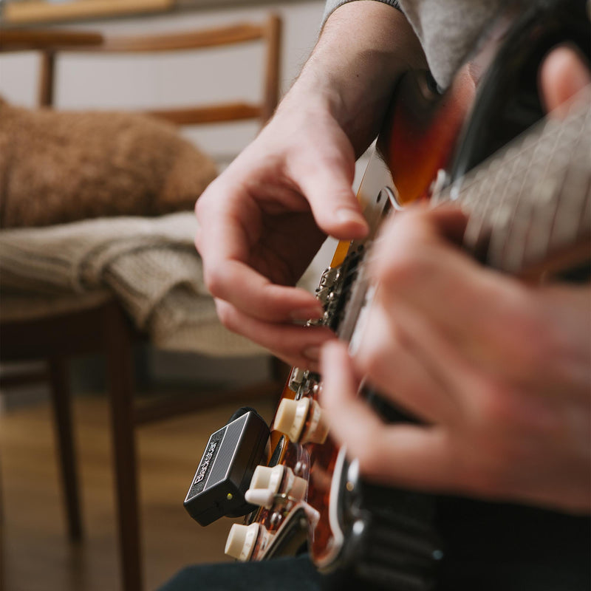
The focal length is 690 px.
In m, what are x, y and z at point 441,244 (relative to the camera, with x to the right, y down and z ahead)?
(0.04, -0.01, 0.20)

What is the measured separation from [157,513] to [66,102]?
4.64 feet

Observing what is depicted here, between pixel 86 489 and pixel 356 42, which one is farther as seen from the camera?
pixel 86 489

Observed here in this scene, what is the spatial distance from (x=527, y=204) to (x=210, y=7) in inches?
78.5

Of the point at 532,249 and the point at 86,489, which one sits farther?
the point at 86,489

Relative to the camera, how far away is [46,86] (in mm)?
1574

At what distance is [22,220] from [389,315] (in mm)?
1152

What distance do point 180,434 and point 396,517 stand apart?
1.57 meters

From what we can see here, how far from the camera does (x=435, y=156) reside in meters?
0.34

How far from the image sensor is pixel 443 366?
0.21 m

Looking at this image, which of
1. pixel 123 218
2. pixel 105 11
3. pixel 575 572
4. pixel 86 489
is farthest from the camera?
pixel 105 11

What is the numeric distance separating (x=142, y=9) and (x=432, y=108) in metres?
1.90

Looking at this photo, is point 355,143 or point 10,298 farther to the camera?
point 10,298

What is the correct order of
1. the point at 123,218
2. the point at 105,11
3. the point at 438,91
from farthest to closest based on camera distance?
the point at 105,11 → the point at 123,218 → the point at 438,91

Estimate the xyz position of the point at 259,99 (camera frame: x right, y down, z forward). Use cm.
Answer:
(-10, -55, 194)

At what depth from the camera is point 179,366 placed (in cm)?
220

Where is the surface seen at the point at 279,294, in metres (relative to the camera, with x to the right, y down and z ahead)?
(-0.01, 0.00, 0.34)

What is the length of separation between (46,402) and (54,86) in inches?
41.1

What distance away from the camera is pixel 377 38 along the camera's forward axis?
1.56 ft

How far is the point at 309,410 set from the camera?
33cm

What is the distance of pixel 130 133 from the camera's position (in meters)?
1.27

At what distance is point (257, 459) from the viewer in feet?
1.31

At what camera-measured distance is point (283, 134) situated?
0.40 metres
